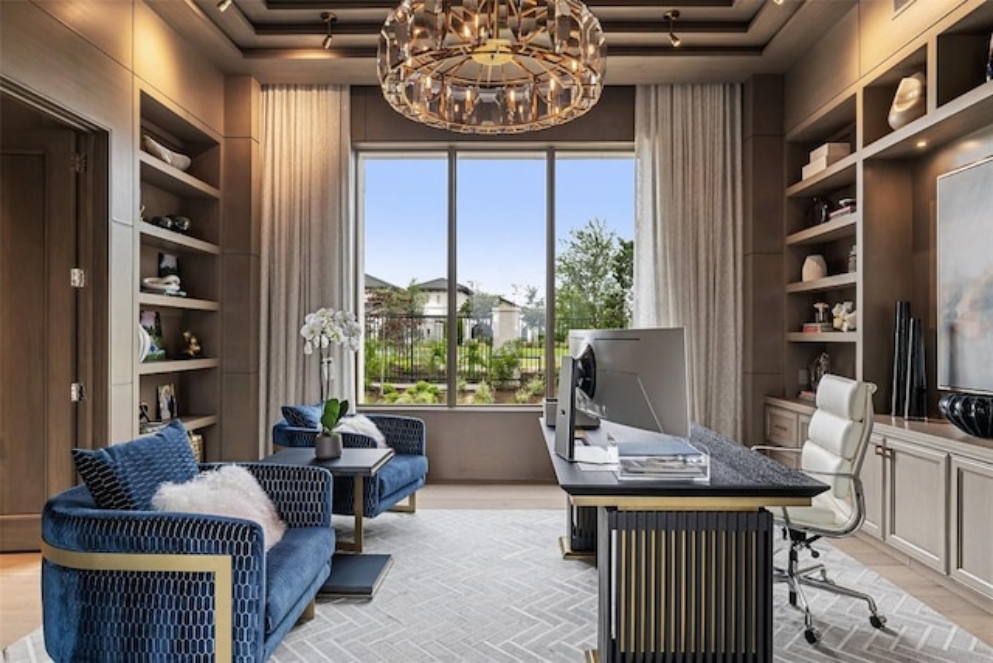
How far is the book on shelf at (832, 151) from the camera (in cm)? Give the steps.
Opposite edges: (810, 152), (850, 149)
Real size ≈ 27.6 cm
Size in pixels = √((850 − 810)² + (152 − 149)²) = 40 px
Focal length ≈ 610 px
Distance = focal length × real size / size in pixels = 610 × 27.6 / 40 = 420.9 cm
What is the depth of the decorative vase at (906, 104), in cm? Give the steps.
Opposite edges: (921, 71), (894, 130)
Real size ≈ 35.8 cm
Size in pixels = √((921 − 894)² + (130 − 71)²) = 65 px
Distance = focal length × real size / size in pixels = 610 × 35.8 / 65 = 336.0 cm
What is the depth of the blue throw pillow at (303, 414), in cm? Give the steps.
Opposite edges: (281, 414), (321, 411)
Real size ≈ 25.3 cm
Size in pixels = √((321 − 281)² + (414 − 411)²) = 40 px
Distance = focal length × real size / size in pixels = 610 × 25.3 / 40 = 385.8 cm
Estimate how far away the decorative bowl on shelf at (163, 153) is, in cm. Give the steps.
Opposite edges: (141, 141), (190, 166)
Real size ≈ 37.5 cm
Size in pixels = √((190 − 141)² + (166 − 141)²) = 55 px
Distance = focal length × real size / size in pixels = 610 × 37.5 / 55 = 415.9 cm
